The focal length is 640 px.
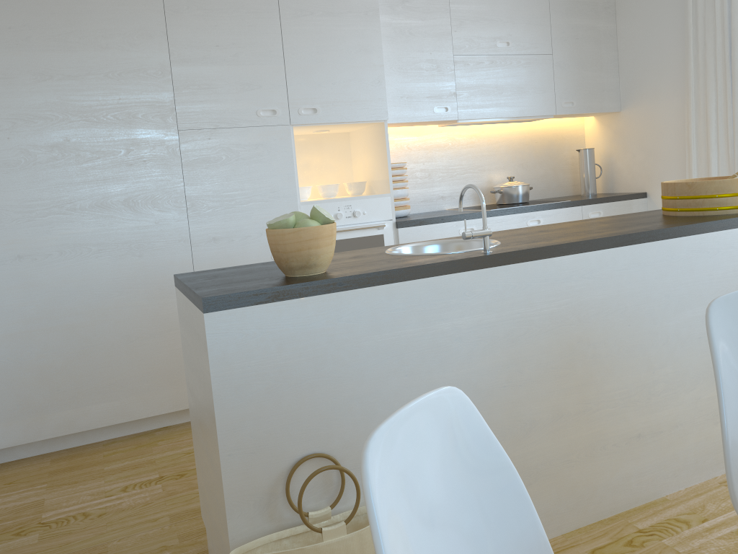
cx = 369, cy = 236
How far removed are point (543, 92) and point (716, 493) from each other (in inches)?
114

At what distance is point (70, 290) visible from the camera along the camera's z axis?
10.2 ft

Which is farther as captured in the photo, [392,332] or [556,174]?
[556,174]

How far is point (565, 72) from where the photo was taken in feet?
14.7

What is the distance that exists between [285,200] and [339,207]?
1.06 ft

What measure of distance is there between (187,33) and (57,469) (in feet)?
7.25

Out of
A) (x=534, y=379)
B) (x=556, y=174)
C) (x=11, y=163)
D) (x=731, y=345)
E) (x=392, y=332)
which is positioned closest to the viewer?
(x=731, y=345)

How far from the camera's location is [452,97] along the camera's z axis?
13.6 feet

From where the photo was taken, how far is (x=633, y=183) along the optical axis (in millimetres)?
4680

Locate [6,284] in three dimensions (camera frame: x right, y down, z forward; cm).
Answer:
(-170, 22, 300)

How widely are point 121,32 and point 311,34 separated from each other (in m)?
0.99

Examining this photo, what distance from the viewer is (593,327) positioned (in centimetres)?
210

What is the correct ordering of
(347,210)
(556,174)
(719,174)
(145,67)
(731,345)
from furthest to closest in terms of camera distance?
(556,174) > (719,174) > (347,210) > (145,67) > (731,345)

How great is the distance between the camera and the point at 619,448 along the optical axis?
85.4 inches

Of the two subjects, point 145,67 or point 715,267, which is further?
point 145,67

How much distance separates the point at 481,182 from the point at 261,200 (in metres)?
1.90

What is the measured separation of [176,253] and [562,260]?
2051 mm

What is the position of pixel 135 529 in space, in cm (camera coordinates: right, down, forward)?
(-87, 108, 237)

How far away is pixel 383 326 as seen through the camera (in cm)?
179

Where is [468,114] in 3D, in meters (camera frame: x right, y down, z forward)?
(0.65, -0.80, 4.19)

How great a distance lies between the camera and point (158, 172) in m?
3.25

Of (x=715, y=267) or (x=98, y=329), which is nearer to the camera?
(x=715, y=267)

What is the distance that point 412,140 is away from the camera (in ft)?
14.7
